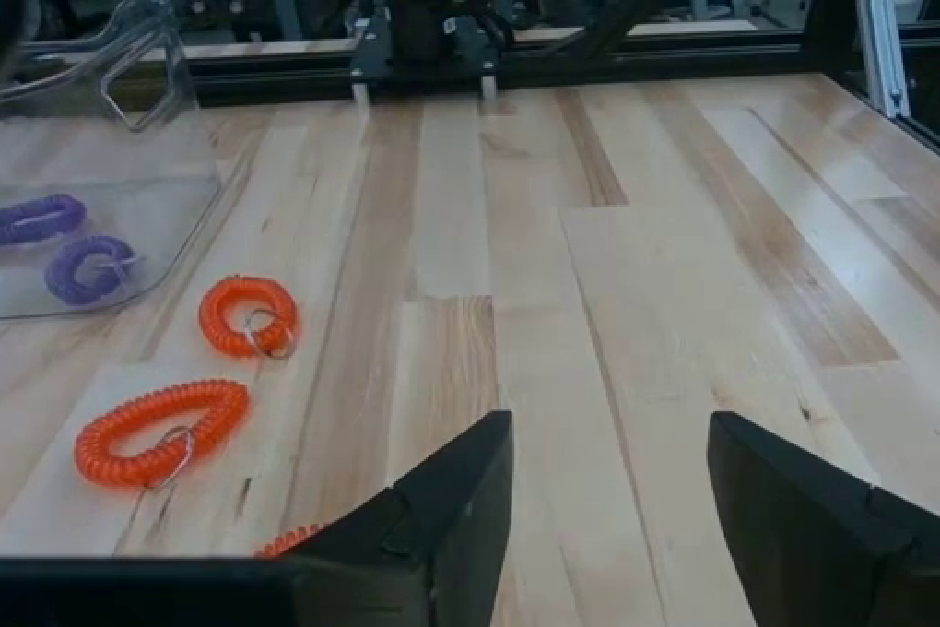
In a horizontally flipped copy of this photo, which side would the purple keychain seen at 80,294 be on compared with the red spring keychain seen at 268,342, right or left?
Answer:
right
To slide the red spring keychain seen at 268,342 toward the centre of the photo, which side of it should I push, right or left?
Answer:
left
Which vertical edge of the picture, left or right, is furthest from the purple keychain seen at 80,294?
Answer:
right
